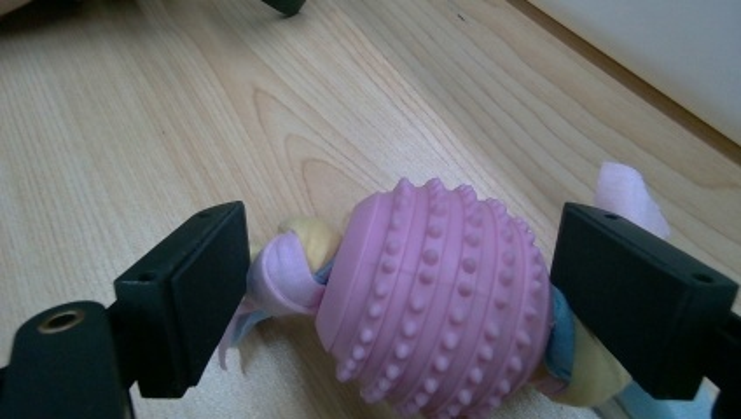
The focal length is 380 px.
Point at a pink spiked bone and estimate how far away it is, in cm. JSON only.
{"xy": [434, 311], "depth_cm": 7.1}
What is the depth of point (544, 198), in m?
0.142
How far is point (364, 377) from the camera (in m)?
0.076
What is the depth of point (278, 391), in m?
0.114
